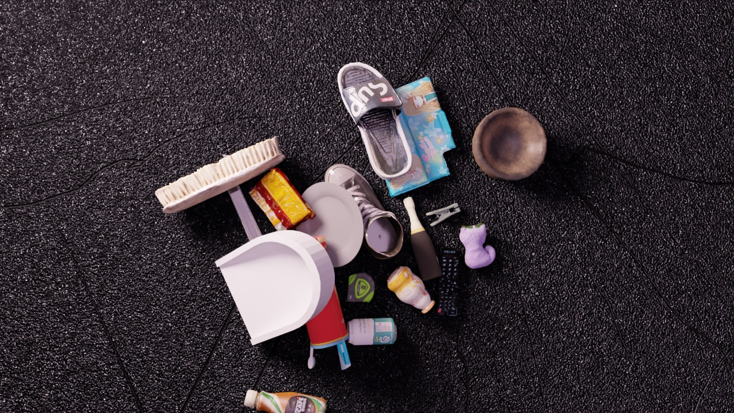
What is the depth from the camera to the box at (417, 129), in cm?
116.5
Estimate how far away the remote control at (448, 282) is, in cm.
116.6
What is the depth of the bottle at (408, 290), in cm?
113.2
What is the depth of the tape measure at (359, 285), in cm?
113.5
